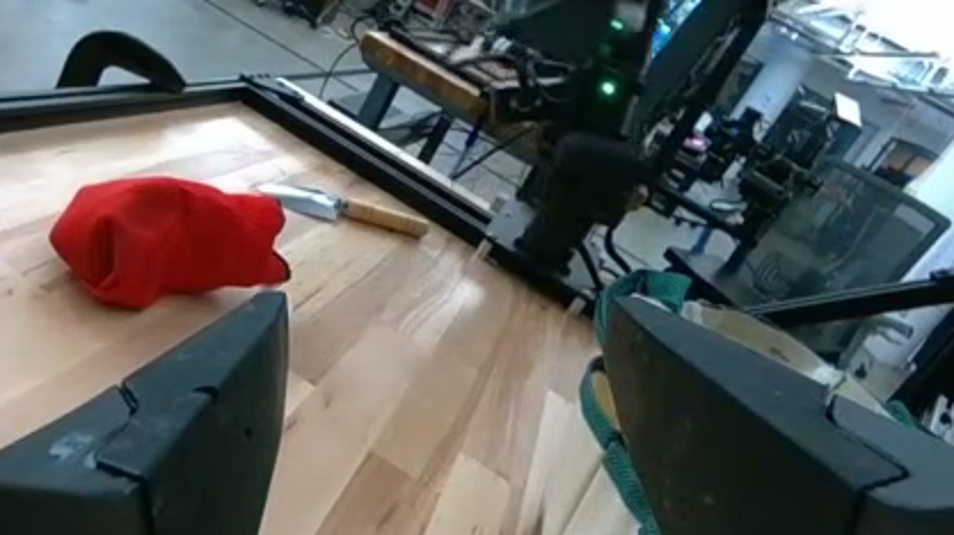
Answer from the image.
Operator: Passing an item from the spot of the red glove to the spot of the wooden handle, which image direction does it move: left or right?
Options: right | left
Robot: right
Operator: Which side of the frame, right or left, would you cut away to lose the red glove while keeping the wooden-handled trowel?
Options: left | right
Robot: left
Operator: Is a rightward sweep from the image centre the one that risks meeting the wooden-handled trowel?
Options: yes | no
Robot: no
